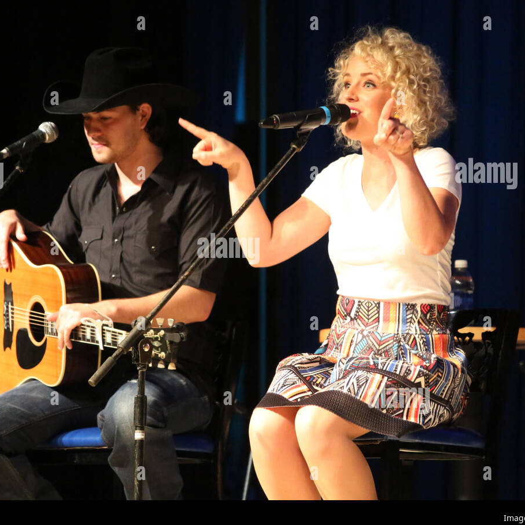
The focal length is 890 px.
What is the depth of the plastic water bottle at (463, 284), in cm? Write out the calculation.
Edge pixels: (462, 259), (463, 309)
Real size parallel to the image plane ≈ 19.6 cm
Size in the image = √((463 − 462)² + (309 − 259)²) = 50 px
Distance from the camera = focal length × real size ÷ size in the image = 890 × 19.6 ÷ 50 = 348.9 cm
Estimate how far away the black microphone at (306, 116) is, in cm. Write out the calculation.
Edge pixels: (258, 126), (351, 110)
Real size parallel to the image plane ≈ 23.0 cm
Size in the image = √((351 − 258)² + (126 − 110)²) = 94 px
Distance from the camera = focal length × real size ÷ size in the image = 890 × 23.0 ÷ 94 = 217.8 cm
